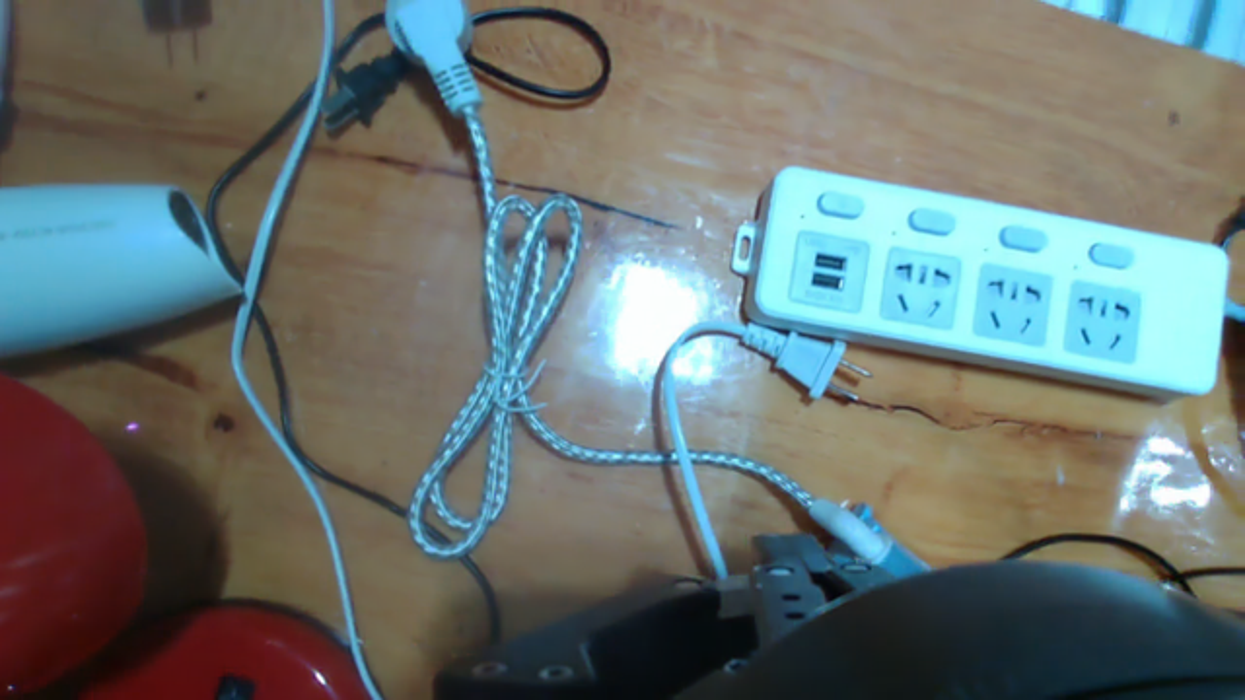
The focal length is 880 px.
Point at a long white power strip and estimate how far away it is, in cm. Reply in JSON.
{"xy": [905, 269], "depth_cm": 40.0}
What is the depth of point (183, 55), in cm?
42.1
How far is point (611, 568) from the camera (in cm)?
41.0
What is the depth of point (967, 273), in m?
0.40
